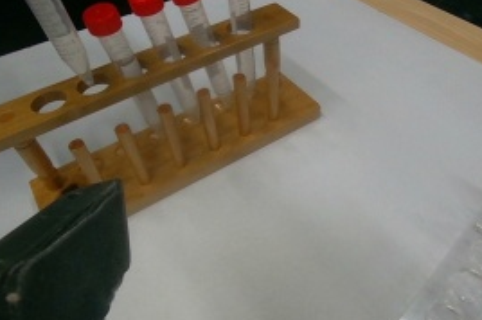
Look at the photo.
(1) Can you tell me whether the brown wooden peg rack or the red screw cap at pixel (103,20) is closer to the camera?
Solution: The red screw cap.
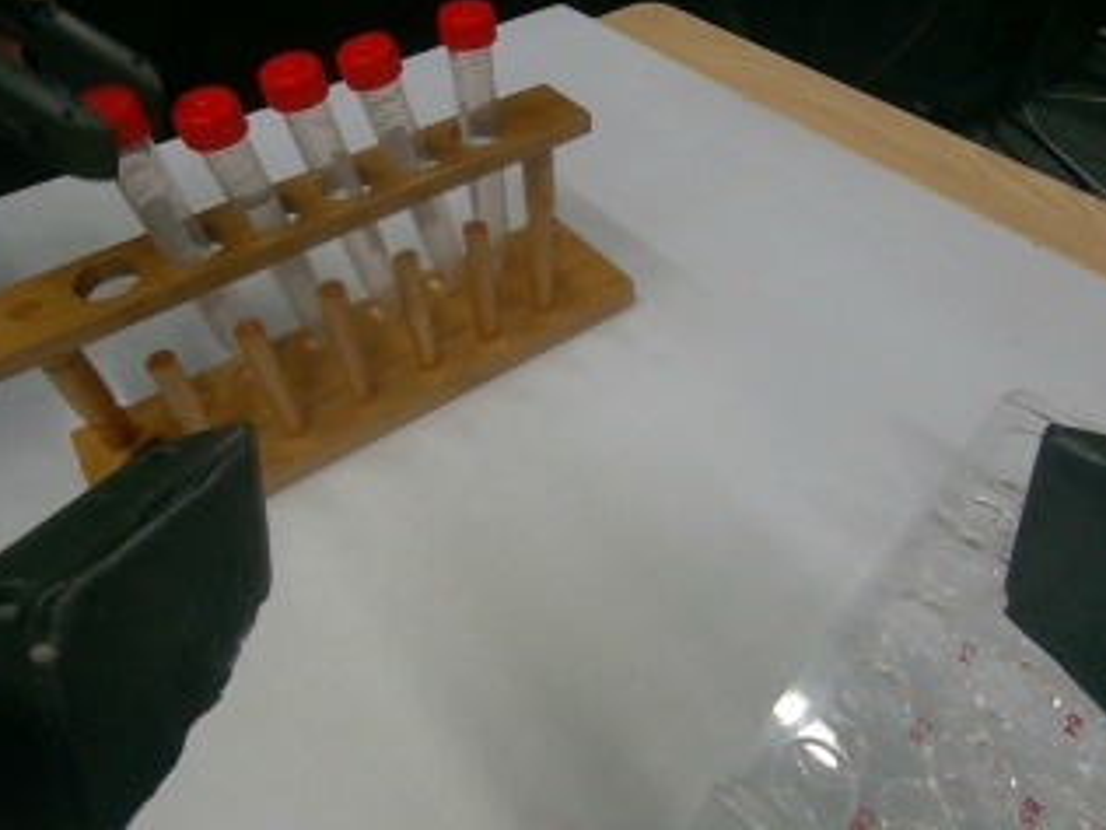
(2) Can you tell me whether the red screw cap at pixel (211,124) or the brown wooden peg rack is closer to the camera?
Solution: The red screw cap.
